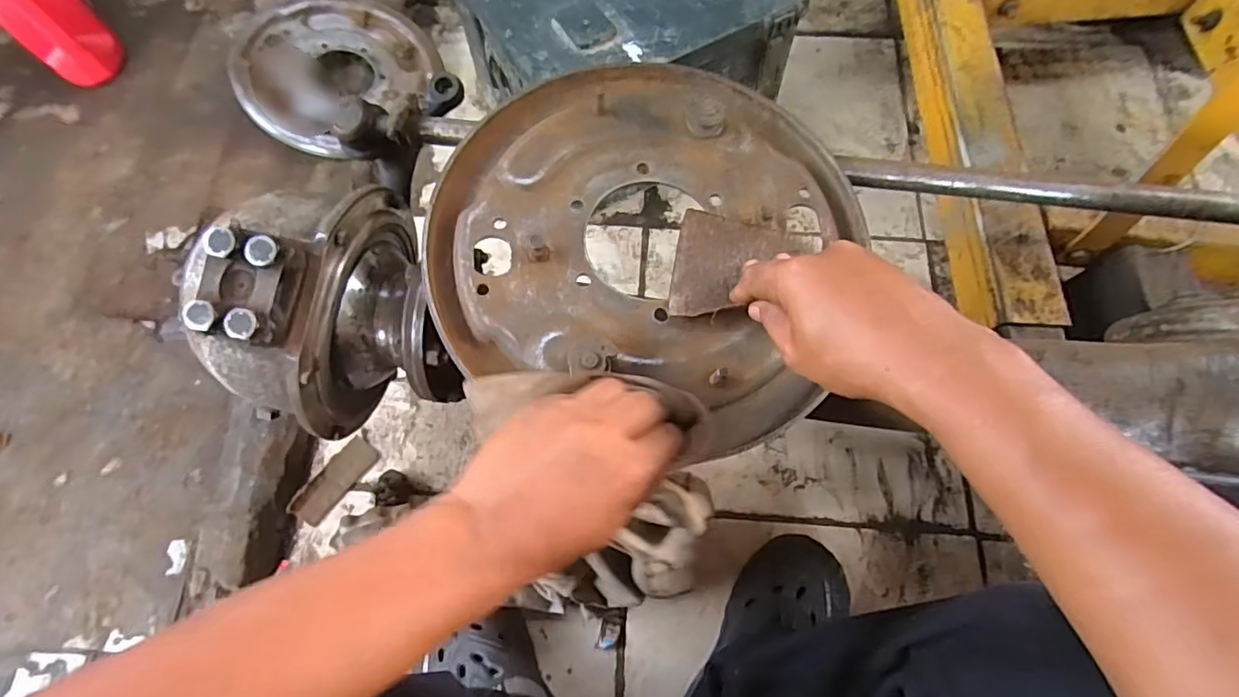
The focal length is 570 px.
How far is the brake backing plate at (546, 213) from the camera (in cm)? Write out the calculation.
Edges: (424, 237), (869, 237)
True span ≈ 31.1 cm
Apparent span = 869 - 424 = 445 px
Distance from the camera = focal length × true span / apparent span = 570 × 31.1 / 445 = 39.8 cm
